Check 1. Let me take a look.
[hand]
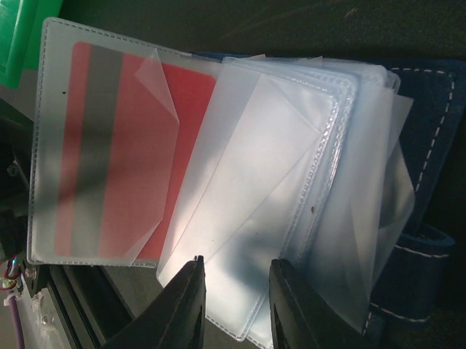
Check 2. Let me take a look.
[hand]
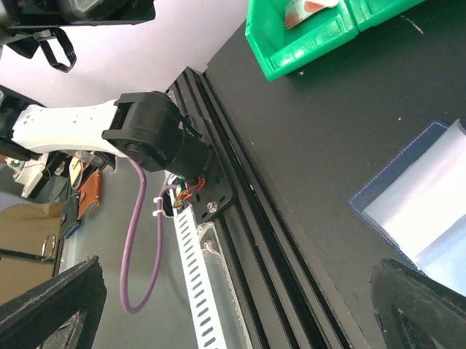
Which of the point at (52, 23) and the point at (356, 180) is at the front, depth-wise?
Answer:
the point at (52, 23)
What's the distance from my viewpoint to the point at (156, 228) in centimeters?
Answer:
approximately 46.6 cm
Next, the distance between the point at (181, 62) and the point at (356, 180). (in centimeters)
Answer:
approximately 51.1 cm
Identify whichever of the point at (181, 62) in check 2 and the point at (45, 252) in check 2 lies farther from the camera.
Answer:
the point at (45, 252) in check 2
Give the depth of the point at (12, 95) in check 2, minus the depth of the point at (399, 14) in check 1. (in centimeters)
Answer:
34.5 cm
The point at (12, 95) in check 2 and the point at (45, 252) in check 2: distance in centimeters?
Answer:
approximately 247.8 cm
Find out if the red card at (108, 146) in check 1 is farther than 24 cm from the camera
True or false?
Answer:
false
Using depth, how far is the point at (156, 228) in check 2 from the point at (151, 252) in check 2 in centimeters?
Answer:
approximately 3.8 cm
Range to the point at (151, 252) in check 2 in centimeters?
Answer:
approximately 44.9 cm
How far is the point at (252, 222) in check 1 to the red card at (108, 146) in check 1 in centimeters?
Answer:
approximately 5.9 cm
